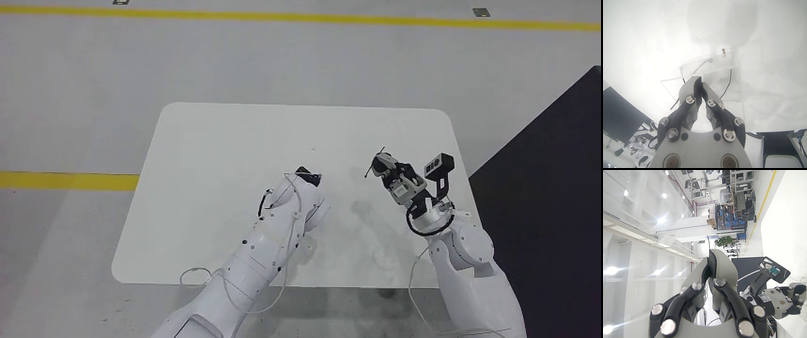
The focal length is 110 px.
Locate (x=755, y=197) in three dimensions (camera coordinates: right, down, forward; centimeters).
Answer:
(173.1, -188.6, 345.6)

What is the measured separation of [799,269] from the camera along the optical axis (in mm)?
319

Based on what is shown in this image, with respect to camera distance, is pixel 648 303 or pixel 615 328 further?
pixel 648 303

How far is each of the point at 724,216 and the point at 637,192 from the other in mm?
3188

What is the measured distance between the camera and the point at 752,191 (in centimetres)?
374.3

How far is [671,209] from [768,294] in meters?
5.080

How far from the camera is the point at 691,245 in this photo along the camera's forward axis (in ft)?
20.151

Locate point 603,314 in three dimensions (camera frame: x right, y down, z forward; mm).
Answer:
(-2555, 1516, 2460)

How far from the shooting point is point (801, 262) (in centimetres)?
30.5

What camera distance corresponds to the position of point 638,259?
11.160 feet

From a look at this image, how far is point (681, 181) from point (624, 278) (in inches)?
190.63

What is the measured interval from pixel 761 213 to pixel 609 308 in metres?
4.924

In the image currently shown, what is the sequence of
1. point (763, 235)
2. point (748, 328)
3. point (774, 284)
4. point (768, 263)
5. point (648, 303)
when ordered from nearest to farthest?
1. point (748, 328)
2. point (768, 263)
3. point (774, 284)
4. point (763, 235)
5. point (648, 303)

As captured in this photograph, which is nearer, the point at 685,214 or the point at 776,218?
the point at 776,218

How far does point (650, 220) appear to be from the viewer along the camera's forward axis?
3944 millimetres

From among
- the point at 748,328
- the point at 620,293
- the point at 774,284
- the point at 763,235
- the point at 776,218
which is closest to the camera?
the point at 748,328

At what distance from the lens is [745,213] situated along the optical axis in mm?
3921

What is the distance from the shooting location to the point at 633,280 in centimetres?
316.4

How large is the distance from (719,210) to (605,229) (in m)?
3.830

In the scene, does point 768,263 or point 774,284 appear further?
point 774,284

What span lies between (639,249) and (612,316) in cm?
204.1

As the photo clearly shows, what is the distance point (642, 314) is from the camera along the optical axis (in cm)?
335.6

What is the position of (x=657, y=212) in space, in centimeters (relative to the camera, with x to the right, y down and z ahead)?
(-180.4, -166.1, 411.0)
